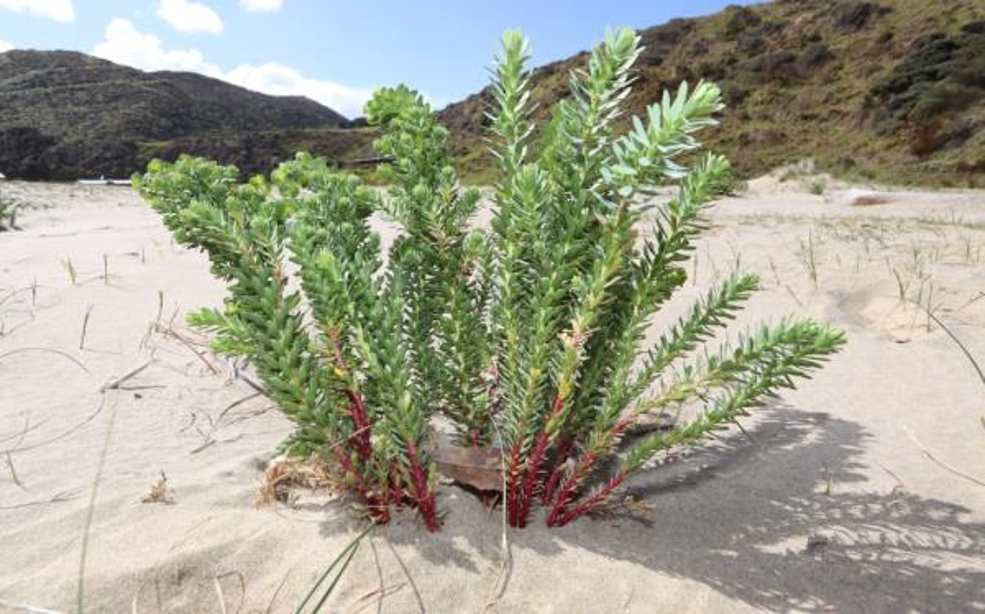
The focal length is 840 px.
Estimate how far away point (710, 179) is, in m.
0.559
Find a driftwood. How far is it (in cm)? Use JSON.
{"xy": [470, 465], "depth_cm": 65.0}
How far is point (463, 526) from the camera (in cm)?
62.5
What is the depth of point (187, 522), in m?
0.609
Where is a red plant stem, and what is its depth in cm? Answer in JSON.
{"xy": [537, 463], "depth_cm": 60.8}
